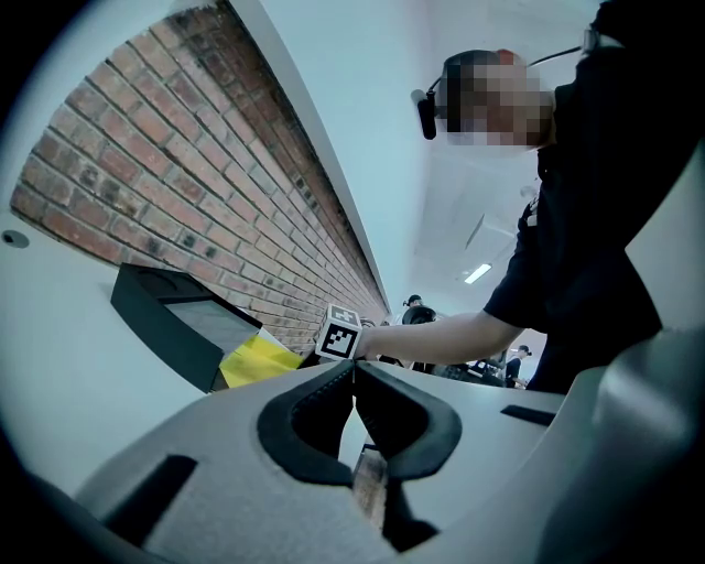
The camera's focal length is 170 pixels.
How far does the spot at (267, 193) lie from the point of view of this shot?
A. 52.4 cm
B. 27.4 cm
A
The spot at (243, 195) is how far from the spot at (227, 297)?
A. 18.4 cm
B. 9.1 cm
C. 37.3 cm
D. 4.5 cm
C
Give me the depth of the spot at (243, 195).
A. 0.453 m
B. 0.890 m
A
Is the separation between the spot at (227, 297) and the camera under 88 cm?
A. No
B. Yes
B
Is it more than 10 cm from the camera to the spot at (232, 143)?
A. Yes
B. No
A
